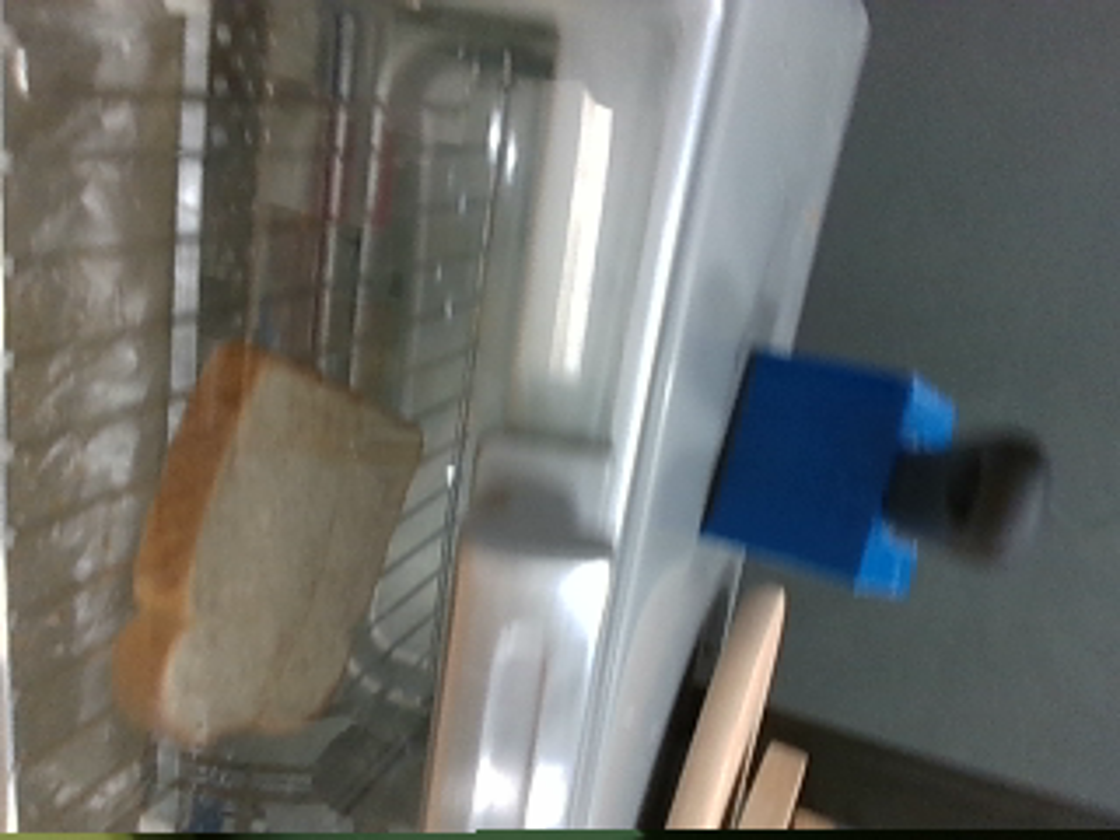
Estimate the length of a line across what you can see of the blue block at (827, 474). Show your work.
True span ≈ 4.7 cm
Edges: (802, 565), (858, 370)
Span in the image = √((858 - 802)² + (565 - 370)²) = 203 px
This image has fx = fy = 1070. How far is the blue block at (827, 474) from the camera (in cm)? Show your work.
Depth = focal length · true span / span in the image = 1070 · 4.7 / 203 = 24.8 cm
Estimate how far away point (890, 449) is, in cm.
24.0
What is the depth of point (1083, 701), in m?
0.49
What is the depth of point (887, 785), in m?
0.37
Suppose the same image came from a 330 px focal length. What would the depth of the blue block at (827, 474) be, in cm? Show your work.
Depth = focal length · true span / span in the image = 330 · 4.7 / 203 = 7.6 cm
